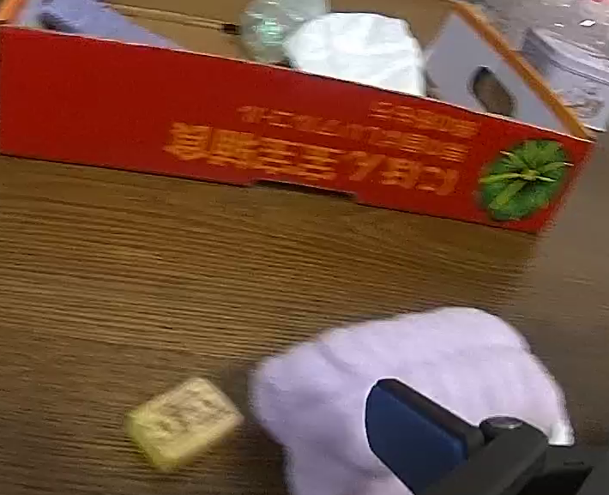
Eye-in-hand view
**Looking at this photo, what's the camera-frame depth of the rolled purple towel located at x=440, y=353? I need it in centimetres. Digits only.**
19.3

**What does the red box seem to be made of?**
Cardboard

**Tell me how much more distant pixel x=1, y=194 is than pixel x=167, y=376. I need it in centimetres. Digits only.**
4.4

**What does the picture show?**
A wooden-looking table with an open red box holding several items, a small yellow block and a folded pale purple cloth near a dark gripper.

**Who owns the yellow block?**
Can't tell from the photo.

